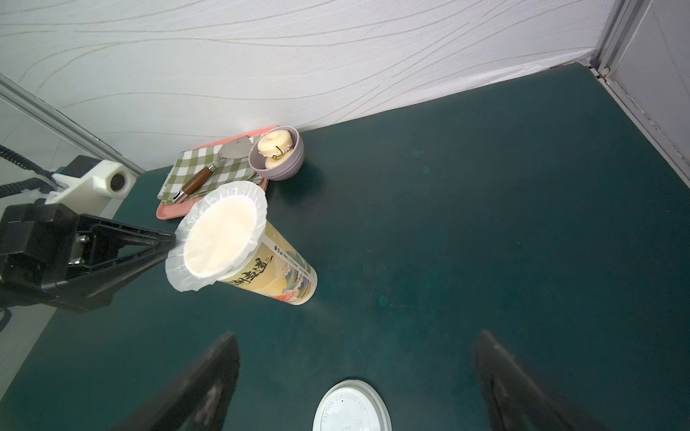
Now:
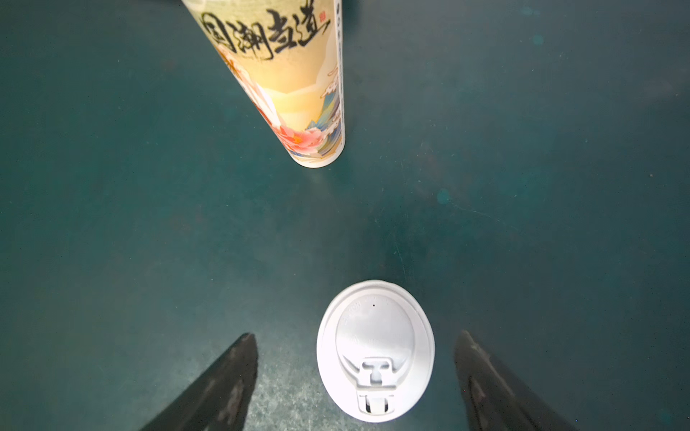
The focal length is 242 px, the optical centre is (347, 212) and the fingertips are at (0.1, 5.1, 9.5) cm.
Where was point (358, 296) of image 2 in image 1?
[332, 395]
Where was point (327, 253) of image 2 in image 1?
[315, 364]
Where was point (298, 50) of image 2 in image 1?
[261, 274]
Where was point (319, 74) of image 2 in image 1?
[276, 273]
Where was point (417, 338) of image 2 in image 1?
[371, 418]
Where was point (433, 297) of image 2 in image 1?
[386, 379]
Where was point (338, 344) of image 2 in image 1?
out of view
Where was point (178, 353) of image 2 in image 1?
out of view
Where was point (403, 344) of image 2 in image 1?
[363, 425]
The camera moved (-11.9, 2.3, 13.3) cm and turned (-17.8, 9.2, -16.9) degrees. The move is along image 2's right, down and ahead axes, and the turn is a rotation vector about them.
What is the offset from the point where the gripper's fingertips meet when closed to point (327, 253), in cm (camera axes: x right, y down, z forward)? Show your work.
Match in image 1: (315, 364)
Lens distortion: small
Corrected for the turn = (315, 364) rotated by (17.8, -9.2, 16.9) degrees = (251, 260)
Shift in x = 251 − 327 = -76 px
Pixels from centre = 251 − 347 = -96 px
Depth = (focal length × move right − pixels from centre × move ahead) ÷ shift = (242 × (-11.9) − (-96) × 13.3) ÷ (-76) = (-2879.8 − (-1276.8)) ÷ (-76) = -1603 ÷ (-76) = 21.1 cm
Right of the camera ≈ -1.7 cm
Down from the camera ≈ 3.3 cm
Offset = (right, down, depth) − fingertips = (-1.7, 3.3, 21.1) − (0.1, 5.1, 9.5) = (-1.8, -1.8, 11.6) cm
If I closed now, would that point be between the fingertips? no
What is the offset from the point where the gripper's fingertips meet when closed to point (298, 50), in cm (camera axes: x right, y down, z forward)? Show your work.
Match in image 1: (261, 274)
Lens distortion: small, but non-square pixels can throw off triangulation
Estimated depth ≈ 11.7 cm
Right of the camera ≈ -2.4 cm
Down from the camera ≈ -7.3 cm
Offset = (right, down, depth) − fingertips = (-2.4, -7.3, 11.7) − (0.1, 5.1, 9.5) = (-2.5, -12.4, 2.2) cm
If I closed now, would that point be between the fingertips? no
